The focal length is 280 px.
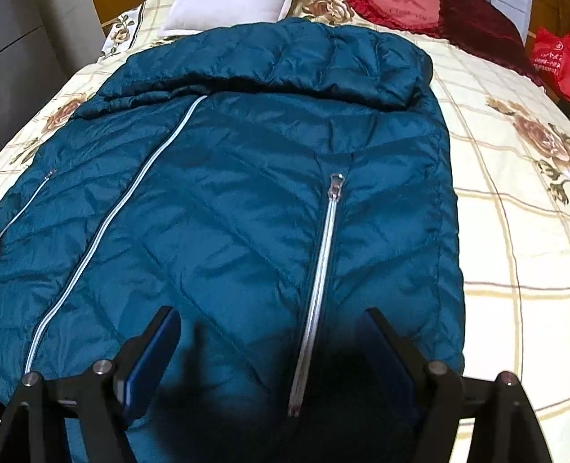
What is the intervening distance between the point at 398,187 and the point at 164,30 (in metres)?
0.91

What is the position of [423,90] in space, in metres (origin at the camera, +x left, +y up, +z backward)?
(-0.145, 0.146, -0.233)

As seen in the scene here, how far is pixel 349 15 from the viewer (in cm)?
75.7

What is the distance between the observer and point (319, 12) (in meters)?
0.74

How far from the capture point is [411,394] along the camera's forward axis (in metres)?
0.07

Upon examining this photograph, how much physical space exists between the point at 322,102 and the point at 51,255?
29.7 cm

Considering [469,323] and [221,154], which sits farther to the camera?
[221,154]

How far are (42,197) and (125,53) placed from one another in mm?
704

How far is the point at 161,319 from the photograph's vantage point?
0.318ft

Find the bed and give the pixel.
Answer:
(549, 267)

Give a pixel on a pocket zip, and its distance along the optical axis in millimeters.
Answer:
(320, 281), 156 millimeters

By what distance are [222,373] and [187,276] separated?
0.06m

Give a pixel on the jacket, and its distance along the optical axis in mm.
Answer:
(235, 200), 188 mm

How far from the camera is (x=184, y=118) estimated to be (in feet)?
0.92

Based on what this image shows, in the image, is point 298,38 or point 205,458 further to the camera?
point 298,38

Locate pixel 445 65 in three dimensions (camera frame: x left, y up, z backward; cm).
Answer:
(-34.0, 34.3, -42.5)

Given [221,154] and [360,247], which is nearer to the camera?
[360,247]

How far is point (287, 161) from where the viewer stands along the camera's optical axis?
0.21m

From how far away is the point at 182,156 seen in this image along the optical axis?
0.23 m

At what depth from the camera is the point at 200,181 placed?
0.20 metres
